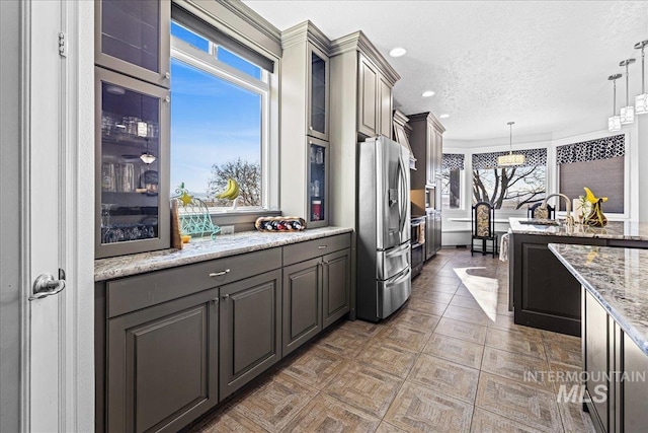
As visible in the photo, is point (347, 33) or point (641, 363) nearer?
point (641, 363)

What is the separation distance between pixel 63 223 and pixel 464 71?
4091mm

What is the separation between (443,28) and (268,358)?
10.2ft

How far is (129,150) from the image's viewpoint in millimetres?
1541

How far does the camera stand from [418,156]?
541 cm

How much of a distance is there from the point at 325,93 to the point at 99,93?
80.1 inches

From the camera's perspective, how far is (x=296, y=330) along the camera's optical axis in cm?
218

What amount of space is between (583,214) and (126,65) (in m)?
4.25

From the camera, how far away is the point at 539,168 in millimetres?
6969

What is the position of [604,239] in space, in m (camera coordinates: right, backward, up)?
(2.30, -2.46, -0.19)

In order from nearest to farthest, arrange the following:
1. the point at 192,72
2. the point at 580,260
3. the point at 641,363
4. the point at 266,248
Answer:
the point at 641,363 < the point at 580,260 < the point at 266,248 < the point at 192,72

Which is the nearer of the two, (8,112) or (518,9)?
(8,112)

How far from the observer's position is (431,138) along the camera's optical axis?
563 cm

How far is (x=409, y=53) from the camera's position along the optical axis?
3.20 metres

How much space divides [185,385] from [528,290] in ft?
9.53

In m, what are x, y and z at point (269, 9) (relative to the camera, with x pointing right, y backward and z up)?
(-0.44, -2.45, 1.68)

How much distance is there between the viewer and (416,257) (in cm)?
449

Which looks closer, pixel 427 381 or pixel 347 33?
pixel 427 381

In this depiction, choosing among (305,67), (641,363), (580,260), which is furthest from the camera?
(305,67)

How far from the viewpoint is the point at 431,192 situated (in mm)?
5879

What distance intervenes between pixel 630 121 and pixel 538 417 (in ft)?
11.0

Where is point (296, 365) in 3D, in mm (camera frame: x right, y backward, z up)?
(-198, -2135, -1060)

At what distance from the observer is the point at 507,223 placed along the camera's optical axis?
7105 millimetres
